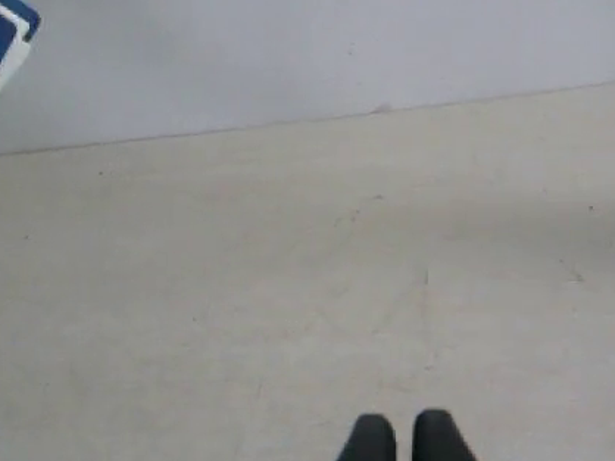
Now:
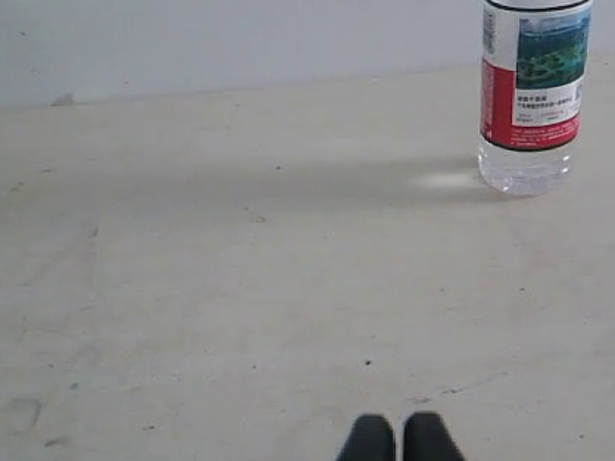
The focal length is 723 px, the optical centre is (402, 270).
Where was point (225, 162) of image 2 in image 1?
[538, 196]
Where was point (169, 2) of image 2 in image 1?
[486, 18]
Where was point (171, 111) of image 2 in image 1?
[481, 121]
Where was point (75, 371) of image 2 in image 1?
hidden
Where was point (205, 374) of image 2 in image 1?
out of view
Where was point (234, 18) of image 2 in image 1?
[549, 28]
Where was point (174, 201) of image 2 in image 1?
[492, 245]
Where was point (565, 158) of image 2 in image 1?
out of view
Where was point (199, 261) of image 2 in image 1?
[521, 325]
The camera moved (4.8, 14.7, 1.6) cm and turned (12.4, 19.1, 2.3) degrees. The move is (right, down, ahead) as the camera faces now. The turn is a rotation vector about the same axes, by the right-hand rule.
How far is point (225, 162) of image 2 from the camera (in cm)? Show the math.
Same point in image 1: (538, 196)
Lens distortion: small
Without the rotation = (538, 196) rotated by (-12.4, -19.1, -2.3) degrees = (294, 354)
Disparity in y = 354 − 162 = 192 px
Pixels from centre = 354 − 270 = 84 px
Depth = (focal length × move down − pixels from centre × move ahead) ÷ disparity = (723 × 14.7 − 84 × 1.6) ÷ 192 = (10628.1 − 134.4) ÷ 192 = 10493.7 ÷ 192 = 54.7 cm
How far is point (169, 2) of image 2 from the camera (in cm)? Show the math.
Same point in image 1: (486, 18)
Lens distortion: small
Without the rotation = (486, 18) rotated by (-12.4, -19.1, -2.3) degrees = (236, 184)
Disparity in y = 184 − 2 = 182 px
Pixels from centre = 184 − 270 = -86 px
Depth = (focal length × move down − pixels from centre × move ahead) ÷ disparity = (723 × 14.7 − (-86) × 1.6) ÷ 182 = (10628.1 − (-137.6)) ÷ 182 = 10765.7 ÷ 182 = 59.2 cm
